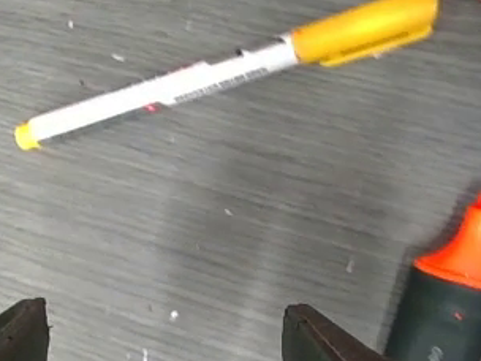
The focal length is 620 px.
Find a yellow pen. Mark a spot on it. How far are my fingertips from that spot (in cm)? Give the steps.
Where the fingertips would meet: pixel (162, 316), depth ~ 14.9 cm
Yellow pen: pixel (399, 19), depth ~ 17.4 cm
Ahead = object depth - fingertip depth = 17.4 - 14.9 = 2.5 cm
Right of the fingertips ~ 6.6 cm
Down from the fingertips ~ -8.0 cm
Distance = sqrt(ahead**2 + right**2 + down**2) = sqrt(2.5**2 + 6.6**2 + (-8.0)**2) = 10.7 cm
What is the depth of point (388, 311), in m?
0.20
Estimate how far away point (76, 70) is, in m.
0.22
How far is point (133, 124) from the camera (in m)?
0.21
